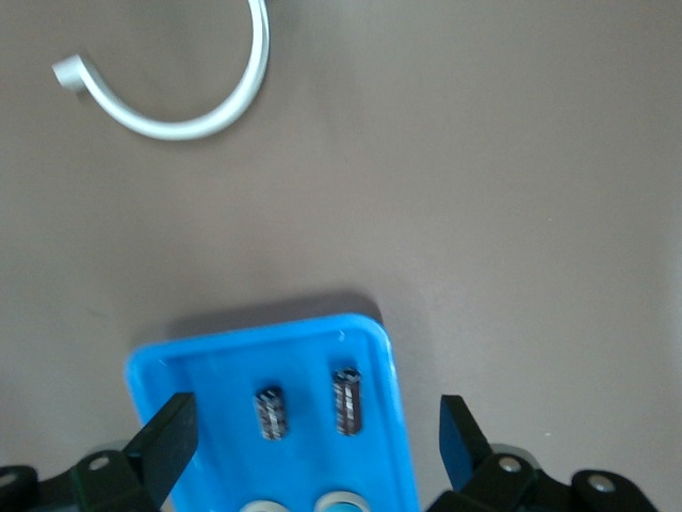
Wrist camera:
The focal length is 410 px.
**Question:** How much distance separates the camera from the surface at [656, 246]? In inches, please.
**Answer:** 15 in.

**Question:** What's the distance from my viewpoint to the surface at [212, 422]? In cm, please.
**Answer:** 45 cm.

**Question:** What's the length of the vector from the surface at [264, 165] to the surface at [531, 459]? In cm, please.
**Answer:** 42 cm.

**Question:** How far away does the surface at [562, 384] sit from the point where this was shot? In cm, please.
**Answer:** 43 cm.

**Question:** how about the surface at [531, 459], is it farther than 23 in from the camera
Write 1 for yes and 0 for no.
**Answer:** 0

